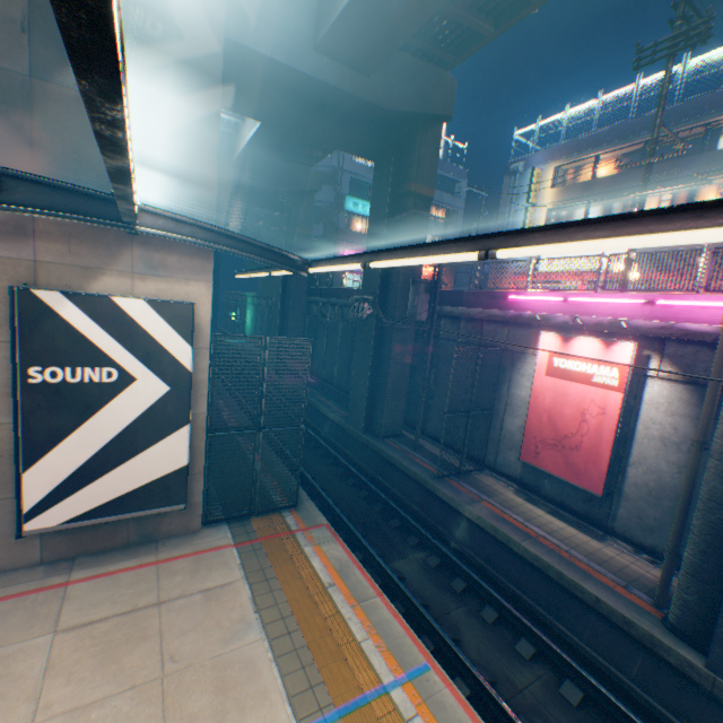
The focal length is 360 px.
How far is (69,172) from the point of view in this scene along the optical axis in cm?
652

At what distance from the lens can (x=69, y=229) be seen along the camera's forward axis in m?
6.66

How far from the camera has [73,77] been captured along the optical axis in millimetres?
6328

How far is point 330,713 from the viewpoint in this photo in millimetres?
5230

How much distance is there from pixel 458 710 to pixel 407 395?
13.6 meters

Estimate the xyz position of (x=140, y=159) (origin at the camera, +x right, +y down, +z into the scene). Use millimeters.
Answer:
(-4279, -3907, 7004)

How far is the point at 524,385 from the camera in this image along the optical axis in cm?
1291

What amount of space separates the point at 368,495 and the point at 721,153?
24.6m

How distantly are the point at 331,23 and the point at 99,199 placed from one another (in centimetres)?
947

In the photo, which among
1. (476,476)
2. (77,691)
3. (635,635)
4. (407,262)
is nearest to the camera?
(407,262)

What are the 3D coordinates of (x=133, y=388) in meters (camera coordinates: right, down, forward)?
(-4.33, 0.51, 6.88)

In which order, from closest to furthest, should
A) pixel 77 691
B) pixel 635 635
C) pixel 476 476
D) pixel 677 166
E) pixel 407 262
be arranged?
pixel 407 262, pixel 77 691, pixel 635 635, pixel 476 476, pixel 677 166

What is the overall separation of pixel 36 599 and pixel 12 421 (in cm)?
324

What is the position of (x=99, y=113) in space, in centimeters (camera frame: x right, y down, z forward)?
(-151, -143, 208)

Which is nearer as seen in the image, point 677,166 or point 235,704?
point 235,704

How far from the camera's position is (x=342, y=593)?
24.5 ft

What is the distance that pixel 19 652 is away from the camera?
558 cm

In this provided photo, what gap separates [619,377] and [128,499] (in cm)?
1208

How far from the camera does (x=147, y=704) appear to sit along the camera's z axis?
5074 millimetres

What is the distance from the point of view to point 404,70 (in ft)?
43.9

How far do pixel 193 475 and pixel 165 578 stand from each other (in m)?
2.12

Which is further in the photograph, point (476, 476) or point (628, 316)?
point (476, 476)
